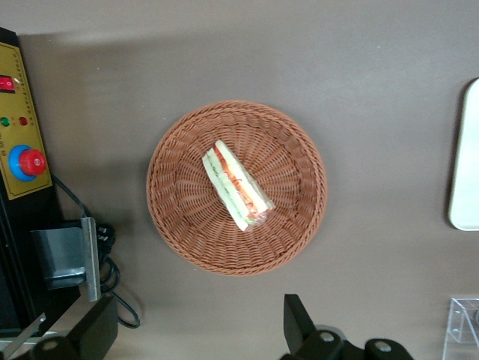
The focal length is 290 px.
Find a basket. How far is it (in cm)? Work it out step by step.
Pixel: (168, 217)
Opposite edges: (173, 125), (299, 252)
Size in pixels = √((299 - 173)² + (252 - 125)²) = 179 px
Physical size ≈ 29.3 cm
Depth = focal length · physical size / size in pixels = 290 · 29.3 / 179 = 47.5 cm
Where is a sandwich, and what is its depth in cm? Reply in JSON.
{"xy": [237, 185], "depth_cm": 42.4}
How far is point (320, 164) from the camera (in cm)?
45.1
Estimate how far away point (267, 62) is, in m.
0.474
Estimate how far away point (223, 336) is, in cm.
59.3
